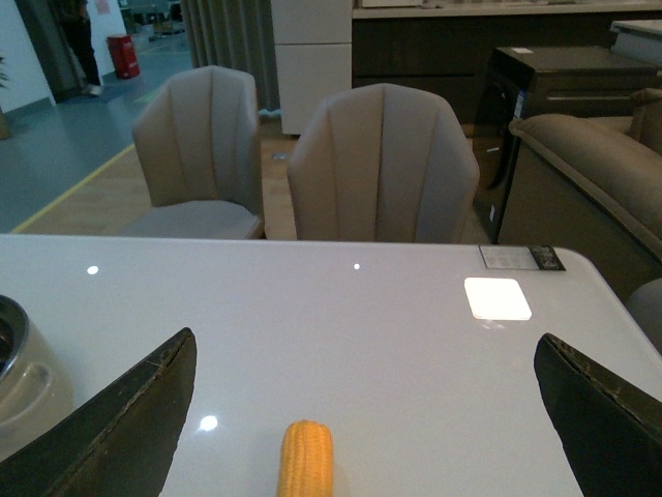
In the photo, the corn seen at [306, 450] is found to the left of the gripper.
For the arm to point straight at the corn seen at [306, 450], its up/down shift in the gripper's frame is 10 in down.
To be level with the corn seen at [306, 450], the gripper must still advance 6 in.
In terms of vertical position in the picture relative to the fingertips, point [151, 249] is further up.
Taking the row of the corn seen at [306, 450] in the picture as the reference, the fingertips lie above it.
